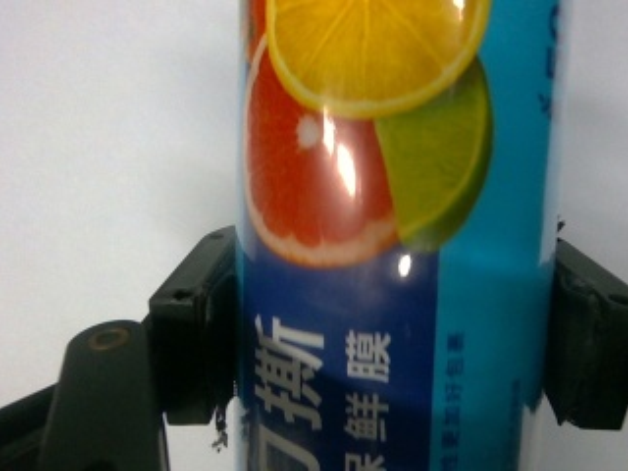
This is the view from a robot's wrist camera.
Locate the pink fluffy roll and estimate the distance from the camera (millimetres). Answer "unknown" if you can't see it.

unknown

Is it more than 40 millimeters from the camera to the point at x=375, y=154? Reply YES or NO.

YES

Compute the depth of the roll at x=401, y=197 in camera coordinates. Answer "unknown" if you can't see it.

64 millimeters

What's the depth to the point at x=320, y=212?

67 millimeters

